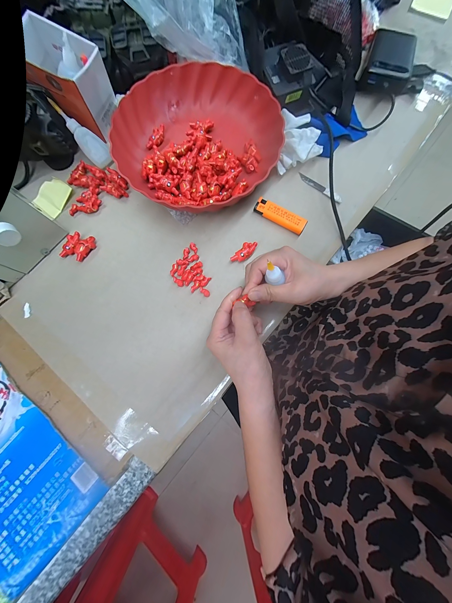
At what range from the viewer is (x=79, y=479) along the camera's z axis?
256mm

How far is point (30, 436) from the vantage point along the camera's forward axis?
0.267m

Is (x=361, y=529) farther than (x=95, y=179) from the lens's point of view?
No

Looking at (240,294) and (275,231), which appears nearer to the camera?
(240,294)

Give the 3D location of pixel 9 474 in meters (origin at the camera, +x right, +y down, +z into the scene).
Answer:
(-0.268, 0.214, 0.262)

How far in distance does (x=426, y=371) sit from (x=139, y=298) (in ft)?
1.018

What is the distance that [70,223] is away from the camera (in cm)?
33.6

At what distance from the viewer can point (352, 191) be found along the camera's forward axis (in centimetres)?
33.8

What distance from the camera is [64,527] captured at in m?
0.248

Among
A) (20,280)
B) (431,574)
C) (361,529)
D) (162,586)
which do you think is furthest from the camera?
(162,586)

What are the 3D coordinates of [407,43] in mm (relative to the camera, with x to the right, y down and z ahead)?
(347, -494, 406)

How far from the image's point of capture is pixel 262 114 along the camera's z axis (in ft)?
1.087

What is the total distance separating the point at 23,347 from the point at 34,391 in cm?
6.3

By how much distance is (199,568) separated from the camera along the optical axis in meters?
0.833

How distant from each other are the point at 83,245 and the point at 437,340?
41.0 centimetres

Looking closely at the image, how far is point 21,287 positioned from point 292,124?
0.482 m

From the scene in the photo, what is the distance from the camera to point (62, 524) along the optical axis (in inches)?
9.74

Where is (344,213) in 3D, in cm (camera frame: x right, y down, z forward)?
(18.7, -14.0, 33.6)

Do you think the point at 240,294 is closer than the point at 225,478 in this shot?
Yes

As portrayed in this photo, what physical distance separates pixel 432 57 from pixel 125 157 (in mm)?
629

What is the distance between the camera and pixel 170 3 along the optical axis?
288 mm

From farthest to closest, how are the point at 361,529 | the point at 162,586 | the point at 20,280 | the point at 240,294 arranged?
the point at 162,586 → the point at 20,280 → the point at 240,294 → the point at 361,529

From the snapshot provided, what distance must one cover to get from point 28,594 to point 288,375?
15.38 inches
